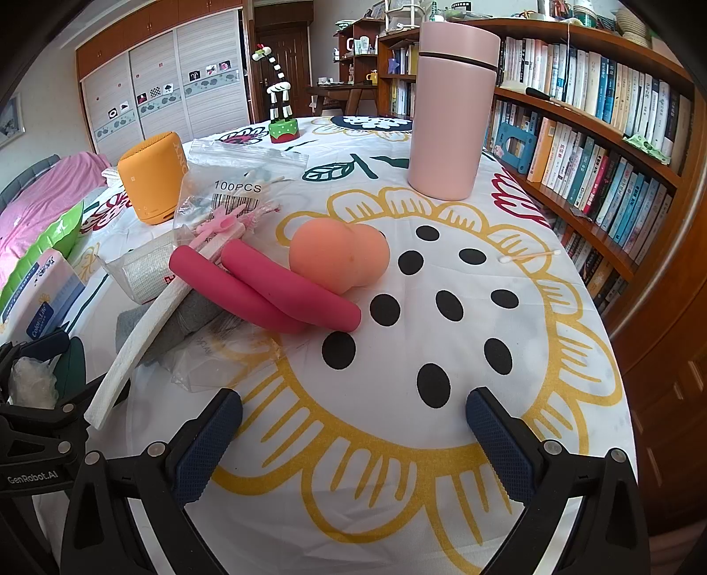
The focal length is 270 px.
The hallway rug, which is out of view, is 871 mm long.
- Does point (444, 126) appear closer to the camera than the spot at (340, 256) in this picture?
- No
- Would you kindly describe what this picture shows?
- A robot gripper reaches over a table with a flower-patterned cloth, holding a pink bottle, a pile of small items and a striped animal figure, with a bookcase and a bed nearby.
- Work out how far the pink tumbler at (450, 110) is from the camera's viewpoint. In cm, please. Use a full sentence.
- The photo places the pink tumbler at (450, 110) at a depth of 15.5 centimetres.
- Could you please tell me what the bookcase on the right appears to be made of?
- Brown wood
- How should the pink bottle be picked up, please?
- Grip its sides, keeping it upright
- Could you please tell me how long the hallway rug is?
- 871 mm
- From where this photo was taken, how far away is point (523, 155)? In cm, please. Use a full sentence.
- In this image, the depth of point (523, 155) is roughly 59.8 centimetres.
